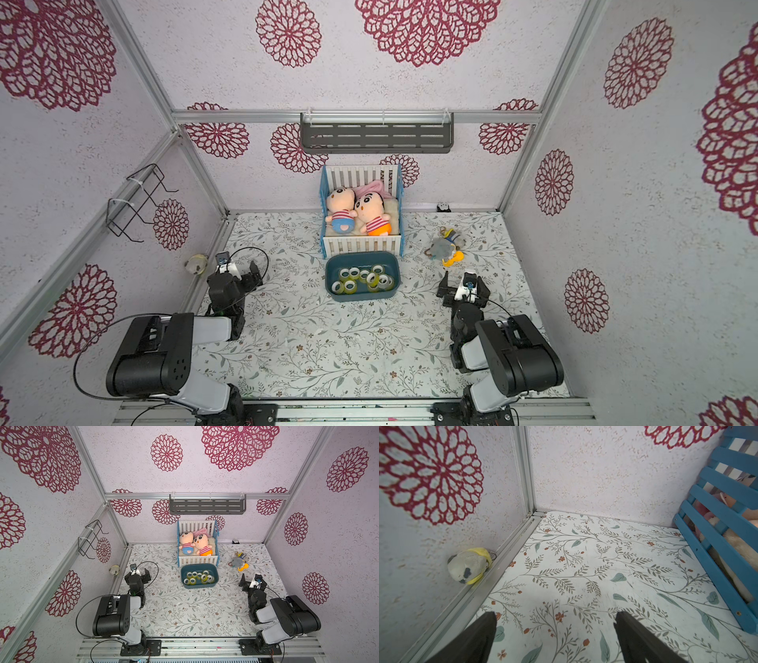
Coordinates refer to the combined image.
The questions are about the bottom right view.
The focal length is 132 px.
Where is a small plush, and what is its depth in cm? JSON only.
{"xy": [469, 565], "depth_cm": 25.7}
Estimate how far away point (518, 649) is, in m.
0.172
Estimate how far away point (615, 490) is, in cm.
39.4
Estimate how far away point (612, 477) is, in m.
0.377
